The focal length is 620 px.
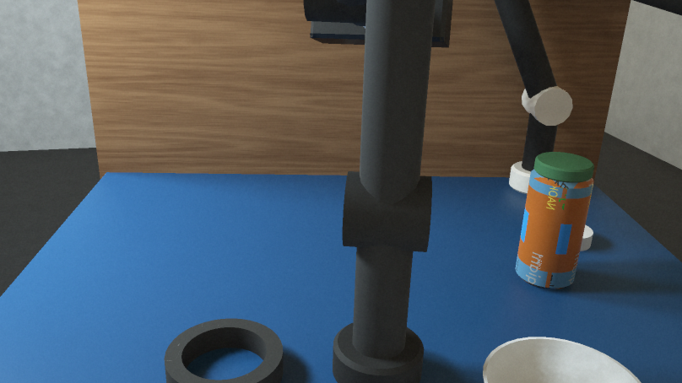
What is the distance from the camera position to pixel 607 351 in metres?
0.62

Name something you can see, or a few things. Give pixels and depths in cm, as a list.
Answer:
- jar (554, 219): 68.4 cm

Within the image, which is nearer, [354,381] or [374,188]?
[374,188]

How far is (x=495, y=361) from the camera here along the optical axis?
559mm

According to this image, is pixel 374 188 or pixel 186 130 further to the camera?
pixel 186 130

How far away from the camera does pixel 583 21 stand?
0.96 meters

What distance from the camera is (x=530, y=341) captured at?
580 mm

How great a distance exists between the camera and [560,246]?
0.69m

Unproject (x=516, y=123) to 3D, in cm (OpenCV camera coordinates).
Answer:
(29.1, -11.2, 102.1)

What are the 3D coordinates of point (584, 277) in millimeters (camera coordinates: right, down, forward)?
(297, 104, 753)

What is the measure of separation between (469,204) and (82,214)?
567mm

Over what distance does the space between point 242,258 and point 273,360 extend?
0.24 meters

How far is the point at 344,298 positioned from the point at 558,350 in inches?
9.12

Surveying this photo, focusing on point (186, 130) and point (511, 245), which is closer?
point (511, 245)

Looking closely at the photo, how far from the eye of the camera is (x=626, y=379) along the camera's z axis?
0.54 metres

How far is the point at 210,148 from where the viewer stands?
3.330ft

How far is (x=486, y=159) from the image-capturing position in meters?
1.04

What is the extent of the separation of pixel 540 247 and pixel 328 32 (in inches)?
13.44
